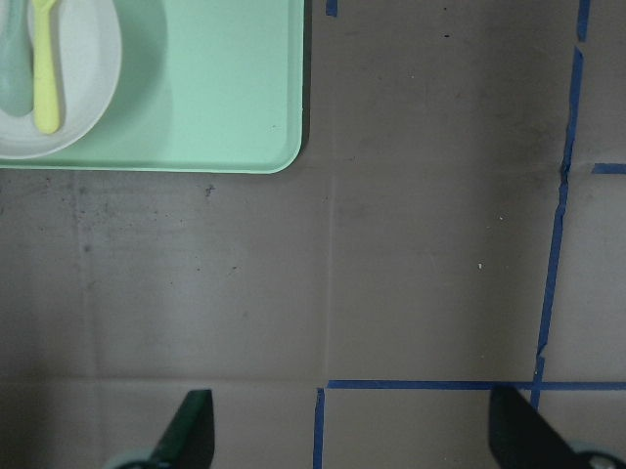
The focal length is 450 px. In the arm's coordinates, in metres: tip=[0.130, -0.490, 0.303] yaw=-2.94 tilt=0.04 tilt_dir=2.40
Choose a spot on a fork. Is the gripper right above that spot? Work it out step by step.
Fork: at (43, 69)
Where the gripper would land: (322, 252)
Offset right in the image ≈ -0.254 m
Offset up in the image ≈ 0.181 m
Image right, in the arm's axes = (cos(yaw), sin(yaw)) = (cos(-2.94), sin(-2.94)) = (-0.980, -0.200)
Image up, in the arm's axes = (-sin(yaw), cos(yaw)) = (0.200, -0.980)
Move = offset right * image right + offset up * image up = -0.254 * (-0.980, -0.200) + 0.181 * (0.200, -0.980) = (0.285, -0.127) m
Goal = tip + move = (0.130, -0.490) + (0.285, -0.127) = (0.415, -0.617) m
Length of the move = sqrt(0.285^2 + (-0.127)^2) = 0.312 m
Lined up (within 0.02 m)? 0.312 >= 0.02, so no
